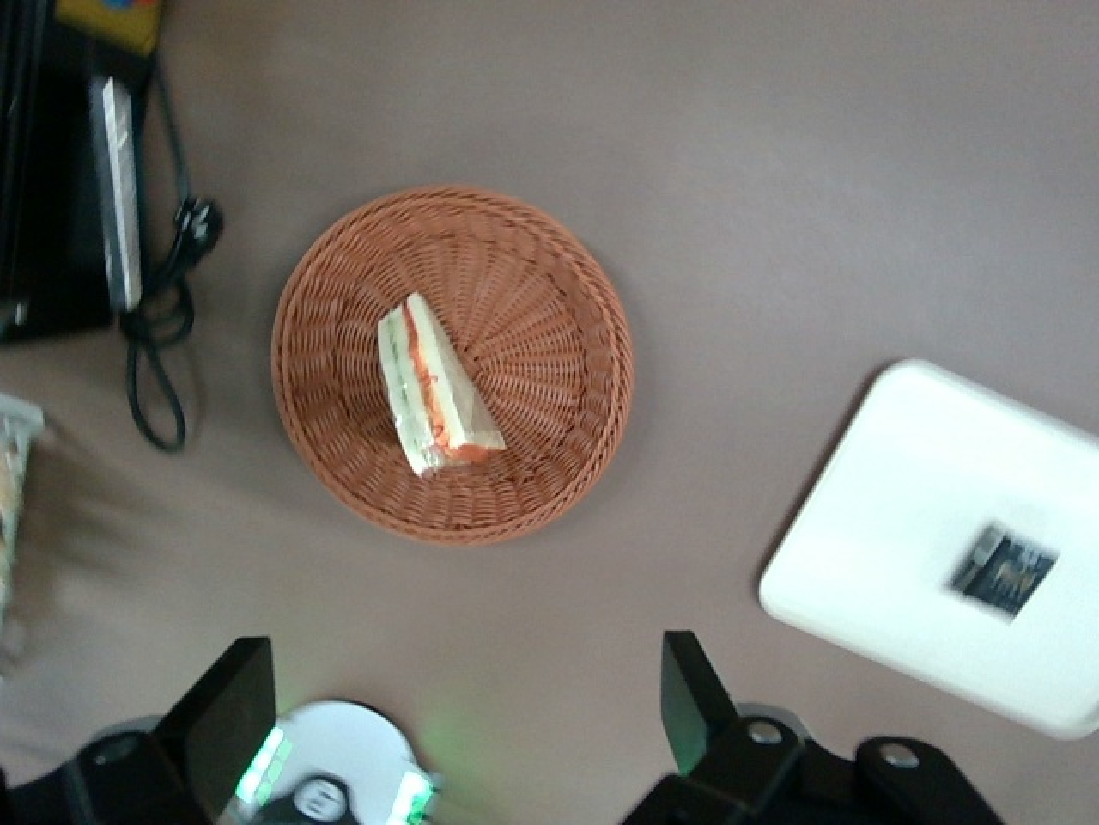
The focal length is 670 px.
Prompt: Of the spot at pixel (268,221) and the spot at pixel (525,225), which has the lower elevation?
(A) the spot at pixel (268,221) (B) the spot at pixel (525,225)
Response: (A) the spot at pixel (268,221)

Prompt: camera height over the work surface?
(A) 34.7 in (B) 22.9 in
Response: (B) 22.9 in

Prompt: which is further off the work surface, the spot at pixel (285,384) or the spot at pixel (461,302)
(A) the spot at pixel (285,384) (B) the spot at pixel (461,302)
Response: (A) the spot at pixel (285,384)

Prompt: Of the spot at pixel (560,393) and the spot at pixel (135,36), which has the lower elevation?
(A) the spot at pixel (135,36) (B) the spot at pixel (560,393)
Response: (B) the spot at pixel (560,393)

